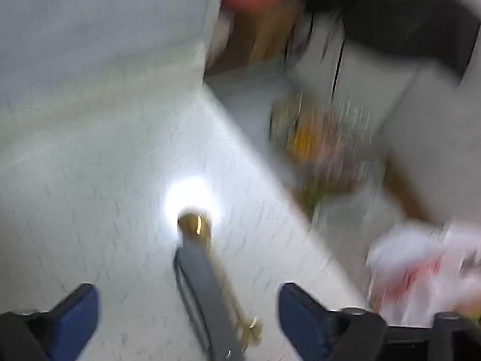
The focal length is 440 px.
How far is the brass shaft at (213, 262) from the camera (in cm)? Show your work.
Physical span ≈ 10.9 cm
Opposite edges: (187, 212), (256, 343)
Span in pixels = √((256 − 187)² + (343 − 212)²) = 148 px
Depth = focal length × physical span ÷ span in pixels = 440 × 10.9 ÷ 148 = 32.4 cm
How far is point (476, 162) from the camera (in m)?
0.96
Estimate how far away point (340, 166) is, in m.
1.16
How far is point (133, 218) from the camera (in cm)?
33.4
